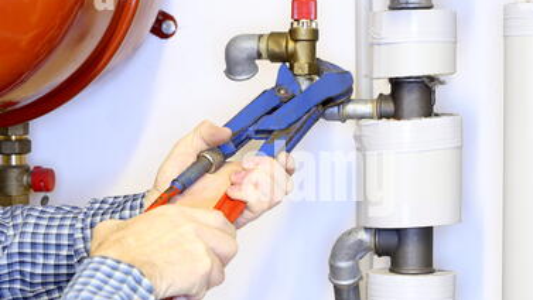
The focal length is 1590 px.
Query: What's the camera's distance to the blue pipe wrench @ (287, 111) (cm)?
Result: I'd estimate 160 cm.
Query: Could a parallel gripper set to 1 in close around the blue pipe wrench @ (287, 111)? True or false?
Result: false
